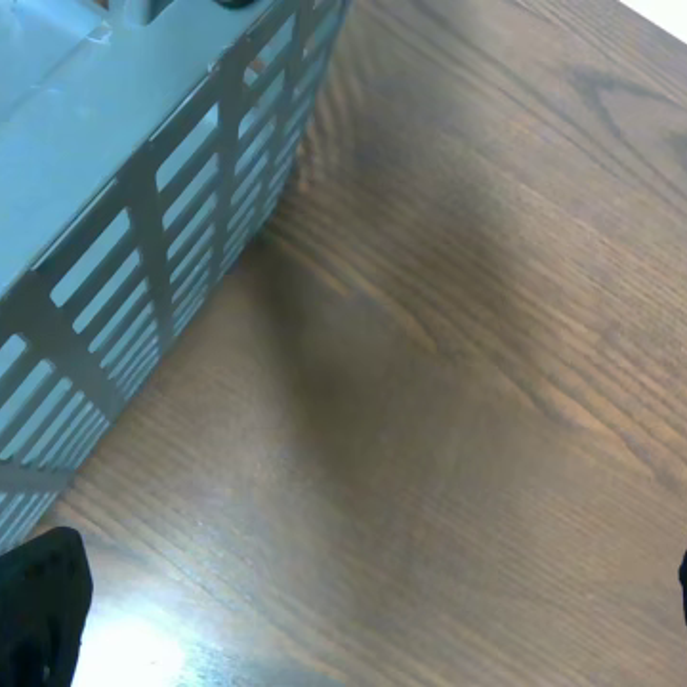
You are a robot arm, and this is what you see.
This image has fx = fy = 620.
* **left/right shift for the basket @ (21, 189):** left 5.2 cm
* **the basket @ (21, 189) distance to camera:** 9.1 cm
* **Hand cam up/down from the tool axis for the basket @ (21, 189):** up
